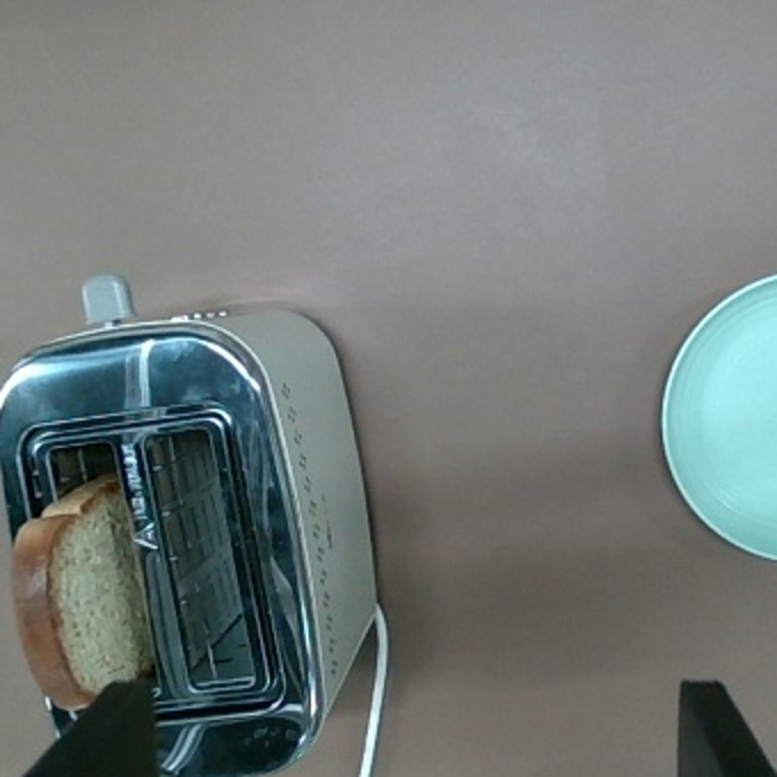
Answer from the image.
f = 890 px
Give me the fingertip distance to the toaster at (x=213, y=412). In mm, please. 311
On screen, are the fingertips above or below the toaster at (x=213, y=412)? below
